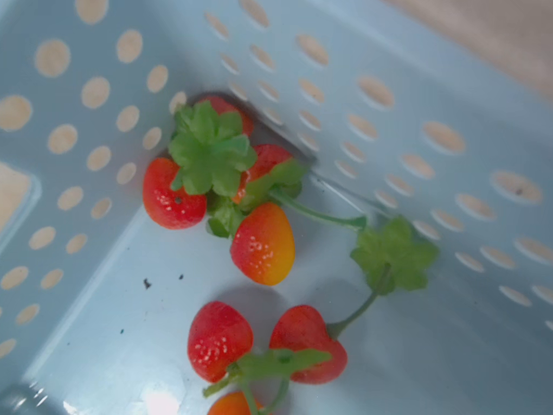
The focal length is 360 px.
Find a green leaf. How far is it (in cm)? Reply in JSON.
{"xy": [211, 149], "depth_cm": 11.3}
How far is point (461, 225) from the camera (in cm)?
9.3
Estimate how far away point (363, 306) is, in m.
0.126
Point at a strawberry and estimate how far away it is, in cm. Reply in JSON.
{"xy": [174, 208], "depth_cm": 12.7}
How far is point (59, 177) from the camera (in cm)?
10.3
